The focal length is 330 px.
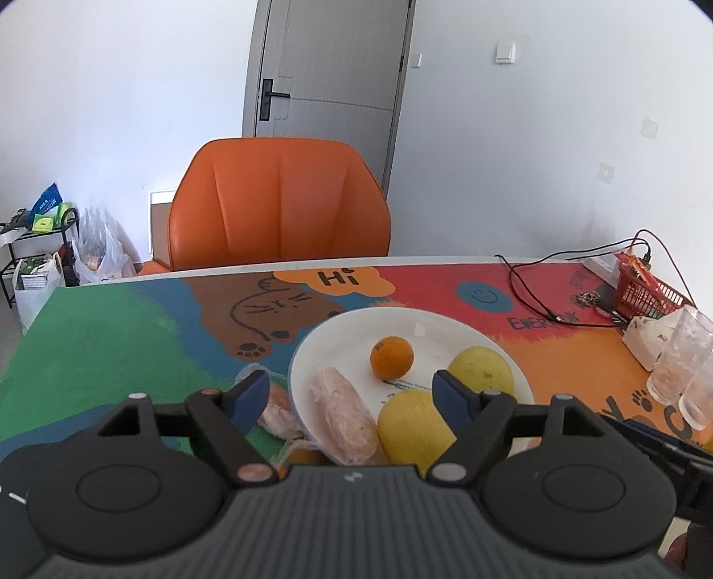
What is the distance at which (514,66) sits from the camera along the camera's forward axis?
899 millimetres

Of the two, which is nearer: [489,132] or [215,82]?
[489,132]

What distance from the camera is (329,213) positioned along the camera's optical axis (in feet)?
2.377

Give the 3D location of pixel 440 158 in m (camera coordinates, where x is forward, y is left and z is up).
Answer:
(1.437, -0.417, 0.655)

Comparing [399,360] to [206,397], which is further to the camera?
[399,360]

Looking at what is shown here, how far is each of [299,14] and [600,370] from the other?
1929mm

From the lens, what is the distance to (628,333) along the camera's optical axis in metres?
0.396

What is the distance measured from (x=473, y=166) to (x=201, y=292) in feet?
3.985

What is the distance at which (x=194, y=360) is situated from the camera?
291mm

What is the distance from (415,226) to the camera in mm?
1717

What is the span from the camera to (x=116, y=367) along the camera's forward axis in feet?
0.849

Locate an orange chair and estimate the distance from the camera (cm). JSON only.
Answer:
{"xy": [279, 204], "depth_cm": 70.5}

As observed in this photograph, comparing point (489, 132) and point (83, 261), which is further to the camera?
point (83, 261)

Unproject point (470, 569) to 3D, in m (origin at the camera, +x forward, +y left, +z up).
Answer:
(0.035, -0.018, -0.041)

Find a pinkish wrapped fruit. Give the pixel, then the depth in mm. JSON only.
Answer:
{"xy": [343, 417], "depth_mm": 203}

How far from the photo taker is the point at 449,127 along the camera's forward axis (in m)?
1.338

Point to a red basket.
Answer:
[642,289]

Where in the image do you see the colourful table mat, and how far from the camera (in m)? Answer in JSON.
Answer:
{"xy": [112, 337], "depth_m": 0.291}

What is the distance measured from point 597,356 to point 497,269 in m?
0.259

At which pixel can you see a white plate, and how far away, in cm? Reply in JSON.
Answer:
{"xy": [427, 319], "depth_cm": 33.5}

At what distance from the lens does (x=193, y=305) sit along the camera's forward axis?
36.6 cm

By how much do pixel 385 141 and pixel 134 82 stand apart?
1488 mm
